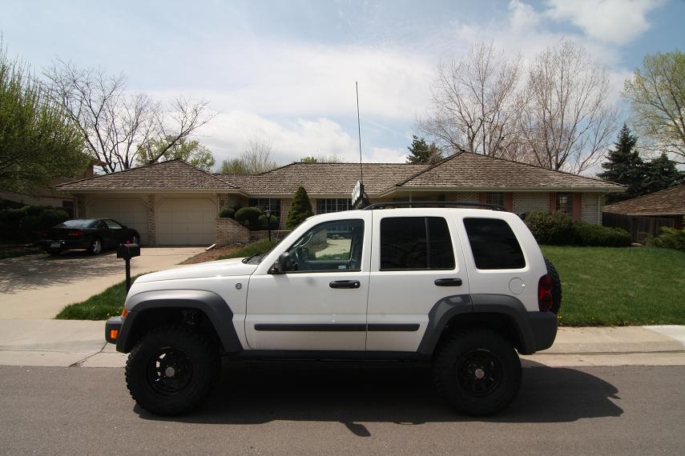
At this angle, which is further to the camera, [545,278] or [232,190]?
[232,190]

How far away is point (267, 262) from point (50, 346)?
4394 millimetres

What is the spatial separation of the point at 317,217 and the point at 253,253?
35.6ft

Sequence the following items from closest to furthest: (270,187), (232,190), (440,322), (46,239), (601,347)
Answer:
(440,322), (601,347), (46,239), (232,190), (270,187)

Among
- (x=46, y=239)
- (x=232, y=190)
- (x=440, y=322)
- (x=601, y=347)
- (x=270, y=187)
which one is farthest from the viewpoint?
(x=270, y=187)

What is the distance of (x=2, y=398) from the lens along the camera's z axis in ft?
14.4

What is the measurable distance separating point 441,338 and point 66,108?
16362 millimetres

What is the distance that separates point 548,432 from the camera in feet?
12.3

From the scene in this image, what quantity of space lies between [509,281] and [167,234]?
63.4 ft

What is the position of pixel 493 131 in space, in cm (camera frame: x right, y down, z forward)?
(1280, -820, 3672)

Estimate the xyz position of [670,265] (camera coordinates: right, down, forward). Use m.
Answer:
(9.70, 1.10, 12.80)

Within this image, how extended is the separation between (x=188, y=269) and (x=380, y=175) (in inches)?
898

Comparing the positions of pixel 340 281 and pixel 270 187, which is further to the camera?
pixel 270 187

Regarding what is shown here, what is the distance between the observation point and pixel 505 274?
13.2ft

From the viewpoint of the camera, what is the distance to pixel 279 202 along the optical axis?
24.1 metres

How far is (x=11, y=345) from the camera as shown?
6.23 meters

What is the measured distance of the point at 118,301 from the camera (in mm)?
8297

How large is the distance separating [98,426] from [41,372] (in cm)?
205

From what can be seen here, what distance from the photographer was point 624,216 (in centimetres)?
2412

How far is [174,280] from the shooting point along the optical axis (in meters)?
4.07

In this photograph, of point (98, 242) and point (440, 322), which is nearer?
point (440, 322)

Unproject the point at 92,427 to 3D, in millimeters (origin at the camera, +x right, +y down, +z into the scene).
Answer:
(-2181, 1744, 3771)

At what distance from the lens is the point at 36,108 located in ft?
46.3
